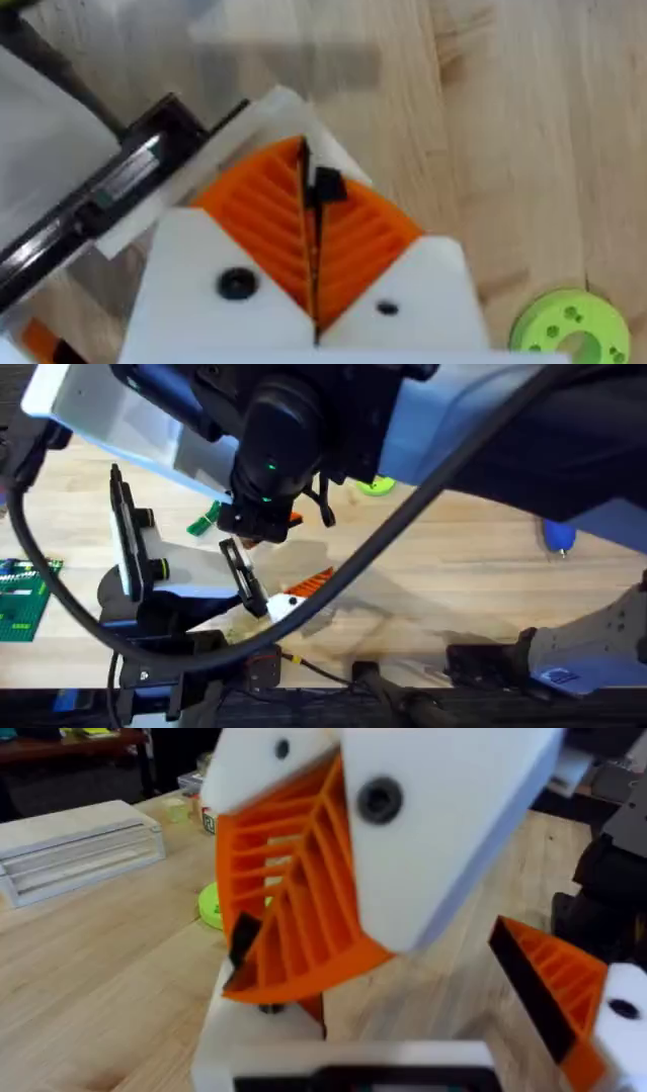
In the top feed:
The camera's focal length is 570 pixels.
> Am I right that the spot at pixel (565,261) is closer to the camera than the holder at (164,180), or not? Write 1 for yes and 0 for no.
0
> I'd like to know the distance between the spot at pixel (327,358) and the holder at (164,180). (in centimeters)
approx. 9.7 cm
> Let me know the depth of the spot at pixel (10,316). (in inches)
approx. 8.3 in
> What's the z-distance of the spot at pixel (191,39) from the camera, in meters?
approx. 0.360 m
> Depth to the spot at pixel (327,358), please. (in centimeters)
approx. 11.8 cm
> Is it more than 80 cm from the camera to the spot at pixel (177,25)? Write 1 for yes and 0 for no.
0
